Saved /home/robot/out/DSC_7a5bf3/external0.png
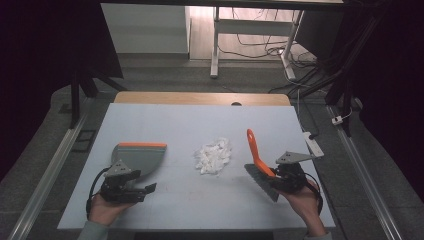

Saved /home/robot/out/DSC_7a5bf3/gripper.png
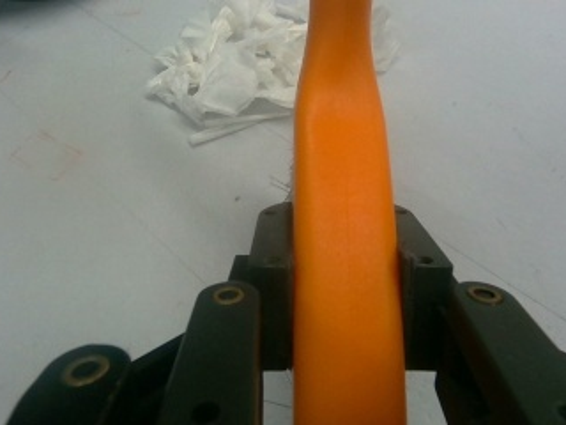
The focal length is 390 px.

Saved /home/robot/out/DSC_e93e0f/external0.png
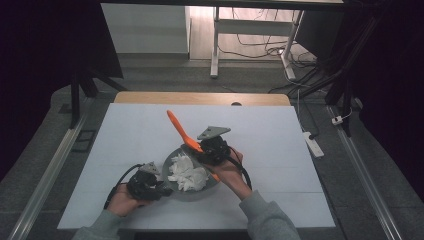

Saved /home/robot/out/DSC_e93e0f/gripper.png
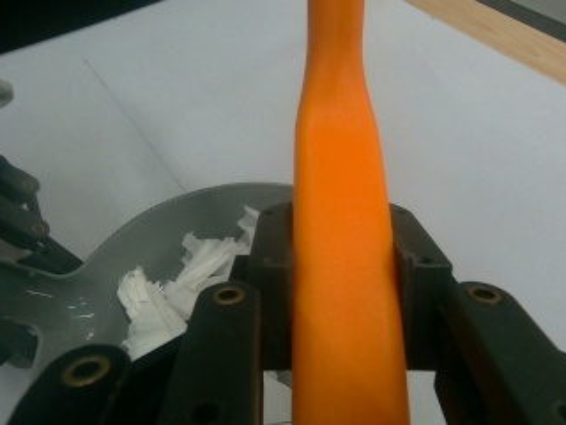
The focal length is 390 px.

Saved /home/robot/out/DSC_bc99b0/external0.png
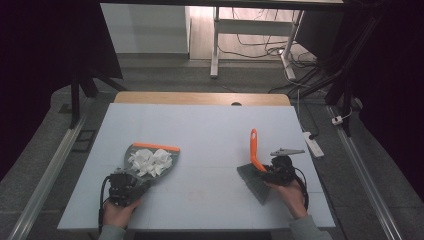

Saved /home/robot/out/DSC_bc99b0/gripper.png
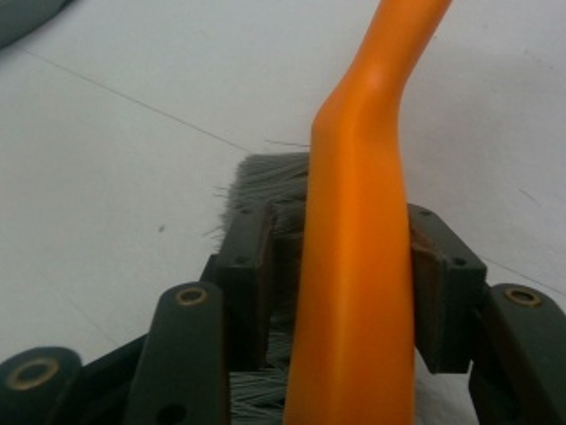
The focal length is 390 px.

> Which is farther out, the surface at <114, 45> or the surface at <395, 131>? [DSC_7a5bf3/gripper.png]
The surface at <114, 45>
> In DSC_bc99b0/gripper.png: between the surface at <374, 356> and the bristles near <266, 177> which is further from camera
The bristles near <266, 177>
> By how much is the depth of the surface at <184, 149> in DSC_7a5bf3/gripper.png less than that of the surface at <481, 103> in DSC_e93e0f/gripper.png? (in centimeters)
7 cm
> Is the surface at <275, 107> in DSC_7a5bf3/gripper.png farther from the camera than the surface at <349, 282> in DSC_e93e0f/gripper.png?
Yes
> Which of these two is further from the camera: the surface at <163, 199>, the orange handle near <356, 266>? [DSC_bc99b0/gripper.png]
The surface at <163, 199>
